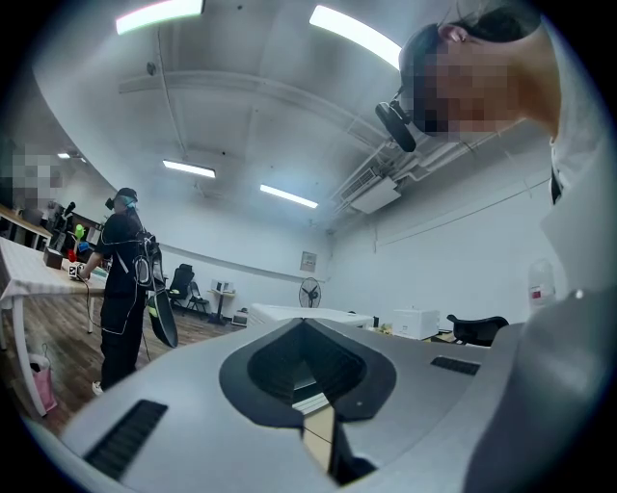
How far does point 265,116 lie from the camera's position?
1.824 m

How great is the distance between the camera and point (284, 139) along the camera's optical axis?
2.208m

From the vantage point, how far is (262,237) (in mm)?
3974

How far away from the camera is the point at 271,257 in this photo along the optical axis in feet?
13.023

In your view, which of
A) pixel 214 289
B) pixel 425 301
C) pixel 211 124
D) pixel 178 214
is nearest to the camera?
pixel 425 301

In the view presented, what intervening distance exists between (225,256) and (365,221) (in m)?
3.714

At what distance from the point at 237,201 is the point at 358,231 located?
3.451 meters

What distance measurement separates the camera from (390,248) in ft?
8.280

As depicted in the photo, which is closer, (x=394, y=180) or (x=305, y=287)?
(x=394, y=180)

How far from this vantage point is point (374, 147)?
1947 millimetres

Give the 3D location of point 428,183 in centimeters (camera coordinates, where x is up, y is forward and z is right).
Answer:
(110.1, 197.1, 212.9)

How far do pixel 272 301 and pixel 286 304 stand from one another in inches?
16.69

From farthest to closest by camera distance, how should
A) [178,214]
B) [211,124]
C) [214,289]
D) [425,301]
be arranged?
[178,214]
[214,289]
[211,124]
[425,301]

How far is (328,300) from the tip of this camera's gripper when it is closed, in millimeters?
4240

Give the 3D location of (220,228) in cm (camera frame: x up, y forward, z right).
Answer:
(48.1, 359.4, -234.1)

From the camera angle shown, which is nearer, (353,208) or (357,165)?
(357,165)

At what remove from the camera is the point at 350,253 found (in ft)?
11.980

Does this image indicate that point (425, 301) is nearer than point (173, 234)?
Yes

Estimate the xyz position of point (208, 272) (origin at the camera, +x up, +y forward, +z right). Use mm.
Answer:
(-698, 3336, -2545)

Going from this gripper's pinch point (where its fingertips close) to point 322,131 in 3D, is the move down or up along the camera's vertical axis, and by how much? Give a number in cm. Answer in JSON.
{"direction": "up", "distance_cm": 193.9}

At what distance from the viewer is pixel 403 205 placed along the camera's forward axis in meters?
2.432

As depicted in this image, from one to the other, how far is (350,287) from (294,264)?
1.701 meters

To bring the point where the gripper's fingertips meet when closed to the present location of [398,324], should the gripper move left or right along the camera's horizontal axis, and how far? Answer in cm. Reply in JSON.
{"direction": "right", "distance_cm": 84.6}

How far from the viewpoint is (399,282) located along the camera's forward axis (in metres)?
2.180

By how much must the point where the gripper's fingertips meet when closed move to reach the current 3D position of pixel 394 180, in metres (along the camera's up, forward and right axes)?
(1.109, 1.884, 1.403)

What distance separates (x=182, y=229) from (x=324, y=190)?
12.730 feet

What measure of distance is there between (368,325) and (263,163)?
3.273 m
